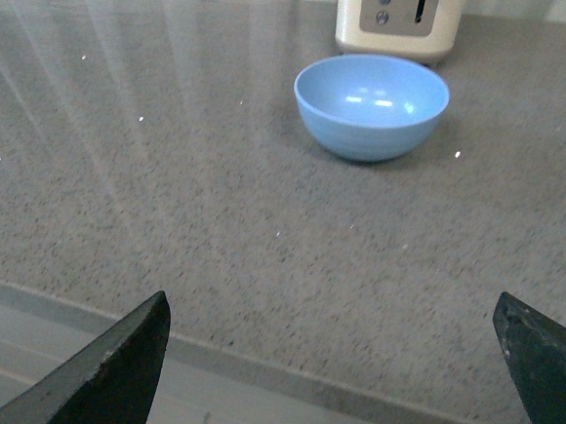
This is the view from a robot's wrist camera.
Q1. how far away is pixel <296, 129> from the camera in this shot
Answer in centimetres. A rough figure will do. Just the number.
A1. 40

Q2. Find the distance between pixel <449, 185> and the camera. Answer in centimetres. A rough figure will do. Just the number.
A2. 33

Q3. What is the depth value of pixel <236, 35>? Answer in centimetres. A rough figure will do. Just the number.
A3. 60

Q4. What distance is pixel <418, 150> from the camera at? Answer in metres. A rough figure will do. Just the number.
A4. 0.37

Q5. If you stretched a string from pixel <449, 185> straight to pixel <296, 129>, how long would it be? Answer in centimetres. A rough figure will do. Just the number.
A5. 16

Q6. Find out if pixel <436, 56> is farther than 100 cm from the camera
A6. nope

